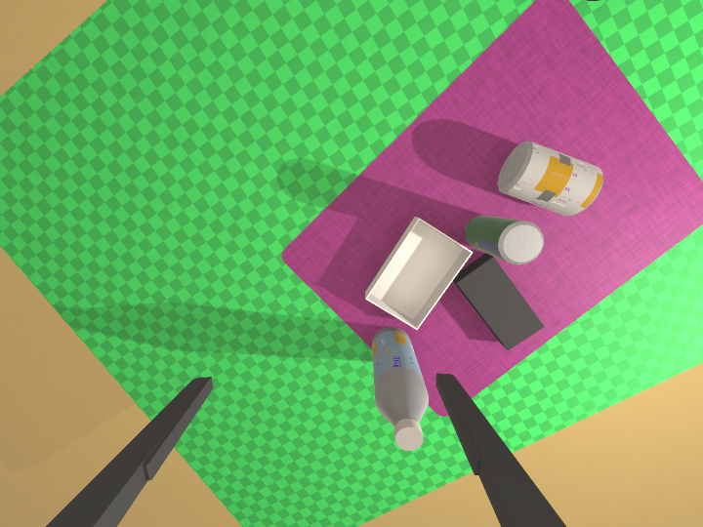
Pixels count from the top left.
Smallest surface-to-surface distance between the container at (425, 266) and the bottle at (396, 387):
0.024 metres
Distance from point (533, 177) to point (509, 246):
0.116 metres
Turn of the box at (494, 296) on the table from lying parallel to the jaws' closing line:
52 deg
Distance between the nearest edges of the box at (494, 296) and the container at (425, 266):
0.009 metres
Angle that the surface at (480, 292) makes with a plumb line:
90 deg
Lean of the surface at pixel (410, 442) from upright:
90 deg
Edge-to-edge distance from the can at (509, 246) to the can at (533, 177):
0.035 metres
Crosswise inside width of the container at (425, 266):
0.094 metres
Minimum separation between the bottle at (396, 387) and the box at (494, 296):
0.117 metres
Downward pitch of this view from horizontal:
78 deg
